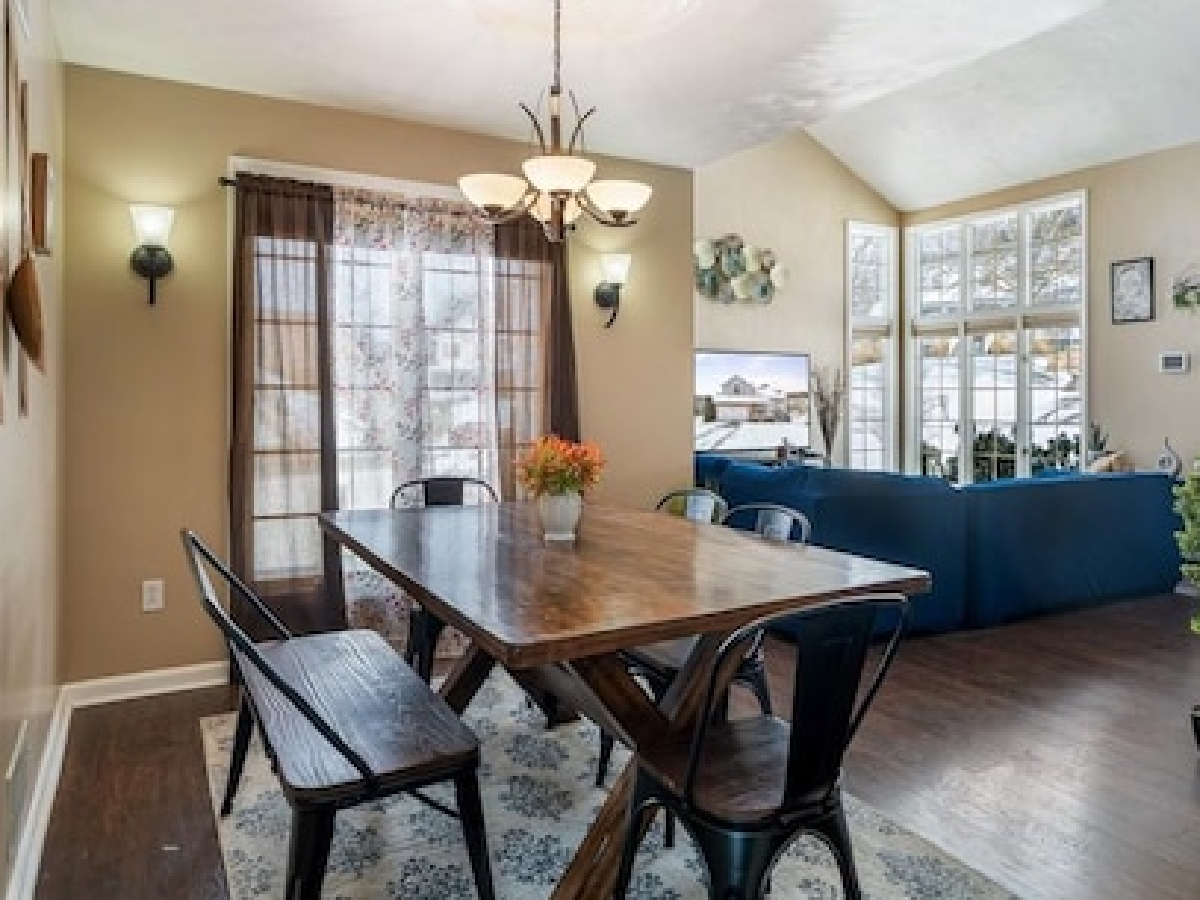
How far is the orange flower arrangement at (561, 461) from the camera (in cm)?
261.9
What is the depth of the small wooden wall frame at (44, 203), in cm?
247.1
